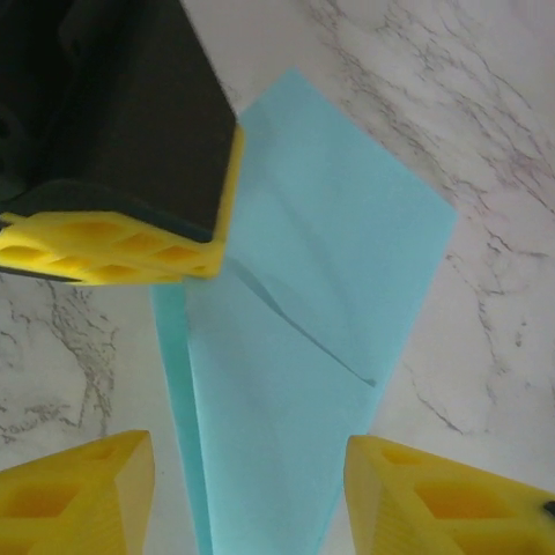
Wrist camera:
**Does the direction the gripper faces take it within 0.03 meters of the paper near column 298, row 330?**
Yes.

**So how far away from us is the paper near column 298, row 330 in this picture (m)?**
0.160 meters.

